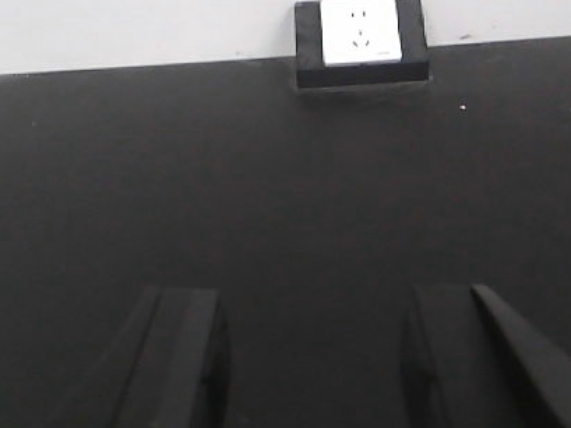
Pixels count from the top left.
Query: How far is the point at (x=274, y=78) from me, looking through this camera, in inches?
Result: In this image, the depth of the point at (x=274, y=78) is roughly 30.4 in.
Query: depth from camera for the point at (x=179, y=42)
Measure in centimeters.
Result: The point at (x=179, y=42) is at a depth of 81.0 cm.
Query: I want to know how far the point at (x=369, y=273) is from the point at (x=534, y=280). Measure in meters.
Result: The point at (x=369, y=273) and the point at (x=534, y=280) sit about 0.116 m from each other.
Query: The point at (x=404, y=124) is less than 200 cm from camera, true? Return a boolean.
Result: true
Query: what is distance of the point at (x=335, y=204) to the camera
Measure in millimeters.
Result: The distance from the camera to the point at (x=335, y=204) is 580 mm.
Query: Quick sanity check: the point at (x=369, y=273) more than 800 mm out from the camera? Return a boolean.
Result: false
